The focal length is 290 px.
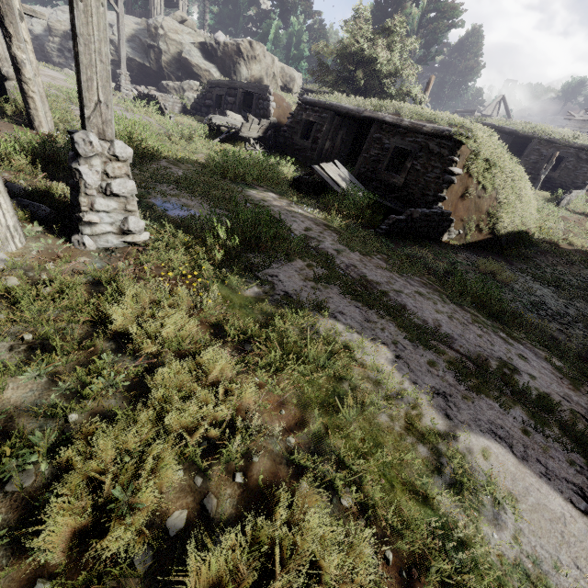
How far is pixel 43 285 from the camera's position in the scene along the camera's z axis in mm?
2719

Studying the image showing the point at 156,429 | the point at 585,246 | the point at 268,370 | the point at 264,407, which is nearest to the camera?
the point at 156,429

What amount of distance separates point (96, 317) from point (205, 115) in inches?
773

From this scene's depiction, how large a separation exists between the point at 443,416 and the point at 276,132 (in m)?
15.8

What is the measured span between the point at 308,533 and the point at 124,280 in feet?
9.78

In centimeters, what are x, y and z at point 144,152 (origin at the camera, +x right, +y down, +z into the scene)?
(-363, -343, 715)

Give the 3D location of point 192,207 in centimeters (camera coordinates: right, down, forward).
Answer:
(-180, -154, 521)

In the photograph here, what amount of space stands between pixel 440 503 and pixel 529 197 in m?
15.0

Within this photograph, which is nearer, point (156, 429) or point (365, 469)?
point (156, 429)

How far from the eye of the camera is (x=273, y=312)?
11.2ft

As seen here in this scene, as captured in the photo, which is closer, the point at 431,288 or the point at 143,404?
the point at 143,404

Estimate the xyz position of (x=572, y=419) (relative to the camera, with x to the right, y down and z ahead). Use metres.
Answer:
(3.19, 1.43, 3.36)

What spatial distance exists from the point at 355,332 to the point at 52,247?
12.0 feet

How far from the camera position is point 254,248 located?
15.1 ft

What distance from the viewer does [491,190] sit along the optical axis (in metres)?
9.95

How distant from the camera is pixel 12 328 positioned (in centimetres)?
241

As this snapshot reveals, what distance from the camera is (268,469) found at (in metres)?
2.08

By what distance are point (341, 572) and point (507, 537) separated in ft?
4.32

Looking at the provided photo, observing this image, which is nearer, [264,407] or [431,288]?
[264,407]

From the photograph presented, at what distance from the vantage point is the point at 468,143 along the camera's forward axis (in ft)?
28.2

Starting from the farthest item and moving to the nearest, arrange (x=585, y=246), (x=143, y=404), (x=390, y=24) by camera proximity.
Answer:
(x=390, y=24) → (x=585, y=246) → (x=143, y=404)

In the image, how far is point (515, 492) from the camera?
2301 millimetres

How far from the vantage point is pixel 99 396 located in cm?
216
